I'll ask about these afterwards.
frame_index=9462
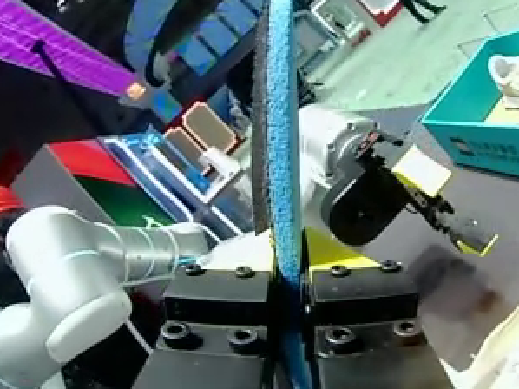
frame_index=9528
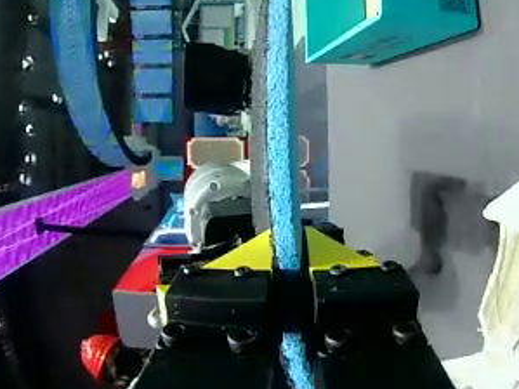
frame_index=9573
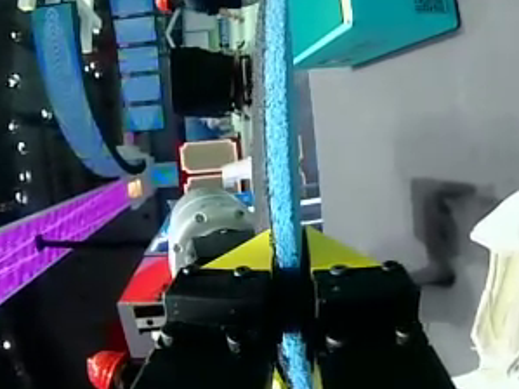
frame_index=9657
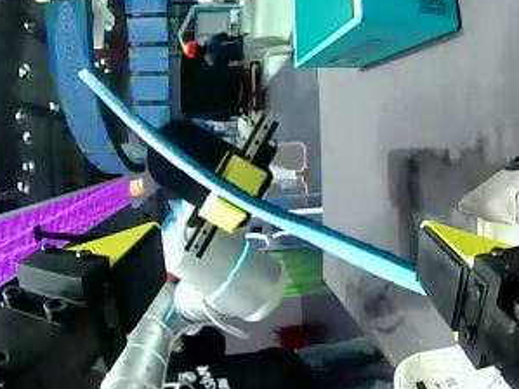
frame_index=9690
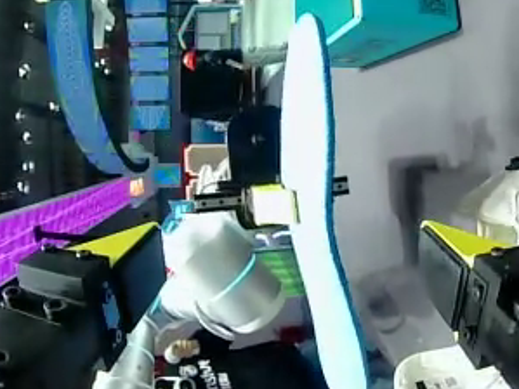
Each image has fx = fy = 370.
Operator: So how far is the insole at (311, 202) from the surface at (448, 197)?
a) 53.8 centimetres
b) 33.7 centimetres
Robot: b
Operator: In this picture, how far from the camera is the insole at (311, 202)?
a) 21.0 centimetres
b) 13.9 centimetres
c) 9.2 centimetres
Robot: a
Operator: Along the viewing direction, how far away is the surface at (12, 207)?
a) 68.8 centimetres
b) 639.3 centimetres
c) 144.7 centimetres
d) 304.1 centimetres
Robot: b
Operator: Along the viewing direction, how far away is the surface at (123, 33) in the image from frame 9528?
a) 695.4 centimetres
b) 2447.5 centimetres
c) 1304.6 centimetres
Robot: a
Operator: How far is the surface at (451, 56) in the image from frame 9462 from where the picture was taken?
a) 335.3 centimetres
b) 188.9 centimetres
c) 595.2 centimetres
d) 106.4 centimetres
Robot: a
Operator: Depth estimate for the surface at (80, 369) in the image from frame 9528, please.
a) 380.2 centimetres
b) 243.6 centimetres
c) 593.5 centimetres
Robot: c
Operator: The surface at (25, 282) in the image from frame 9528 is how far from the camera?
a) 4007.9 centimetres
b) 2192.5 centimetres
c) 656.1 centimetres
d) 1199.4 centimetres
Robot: c
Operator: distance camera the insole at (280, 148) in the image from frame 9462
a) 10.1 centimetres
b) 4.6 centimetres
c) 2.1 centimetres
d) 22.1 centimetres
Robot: a
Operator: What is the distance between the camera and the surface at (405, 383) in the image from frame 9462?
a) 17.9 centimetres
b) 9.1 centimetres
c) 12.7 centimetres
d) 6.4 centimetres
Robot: d
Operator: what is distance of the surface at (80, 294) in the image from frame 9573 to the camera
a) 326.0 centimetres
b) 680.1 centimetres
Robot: b
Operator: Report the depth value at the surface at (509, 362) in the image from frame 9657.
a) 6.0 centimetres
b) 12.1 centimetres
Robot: a
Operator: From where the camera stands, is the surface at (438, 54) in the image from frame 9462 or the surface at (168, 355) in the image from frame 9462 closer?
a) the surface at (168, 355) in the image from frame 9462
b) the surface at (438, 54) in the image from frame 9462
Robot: a
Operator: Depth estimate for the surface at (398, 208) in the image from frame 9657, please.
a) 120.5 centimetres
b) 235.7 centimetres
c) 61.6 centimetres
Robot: c
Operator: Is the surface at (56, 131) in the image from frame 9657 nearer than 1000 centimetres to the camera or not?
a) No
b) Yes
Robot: b
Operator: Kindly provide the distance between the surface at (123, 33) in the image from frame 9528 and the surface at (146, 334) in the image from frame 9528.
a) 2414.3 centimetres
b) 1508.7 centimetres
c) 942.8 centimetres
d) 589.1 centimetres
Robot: d
